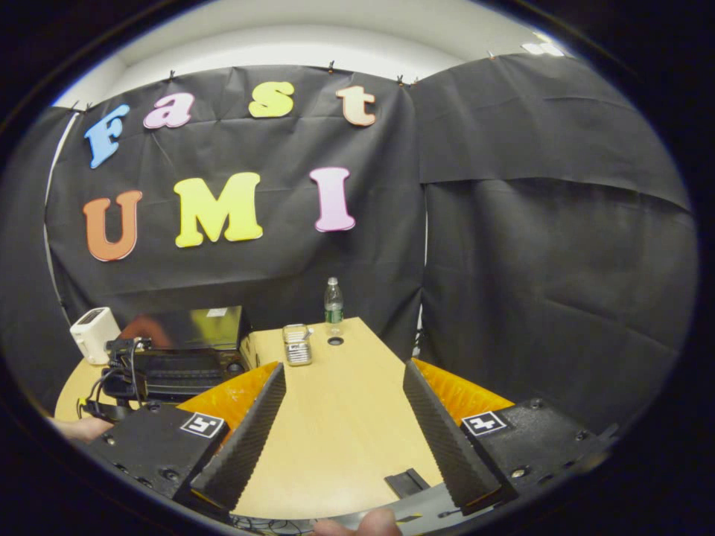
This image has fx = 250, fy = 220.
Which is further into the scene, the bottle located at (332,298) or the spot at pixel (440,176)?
the spot at pixel (440,176)
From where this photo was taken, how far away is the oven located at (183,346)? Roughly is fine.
about 14 inches
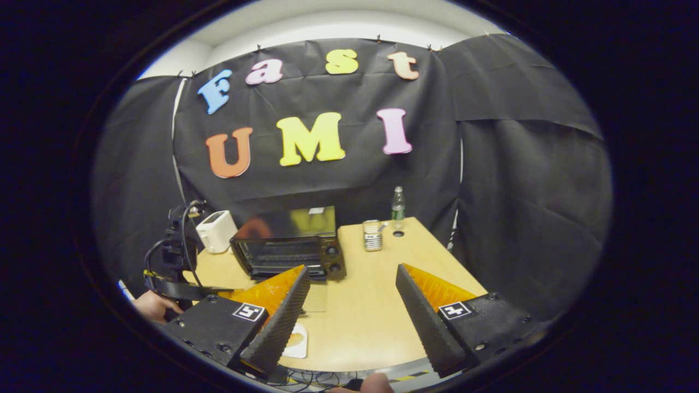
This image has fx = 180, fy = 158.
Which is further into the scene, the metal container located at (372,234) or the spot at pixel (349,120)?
the spot at pixel (349,120)
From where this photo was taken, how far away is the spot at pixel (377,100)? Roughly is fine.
about 32 inches
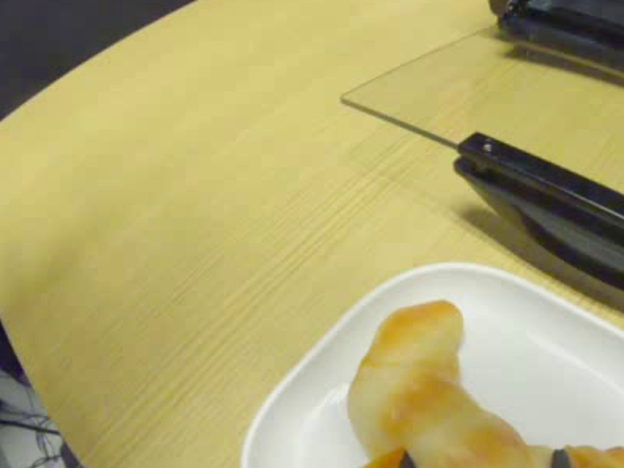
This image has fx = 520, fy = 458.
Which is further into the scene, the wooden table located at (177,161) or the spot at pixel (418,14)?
the spot at pixel (418,14)
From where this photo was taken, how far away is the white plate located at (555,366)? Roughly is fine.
about 7 inches
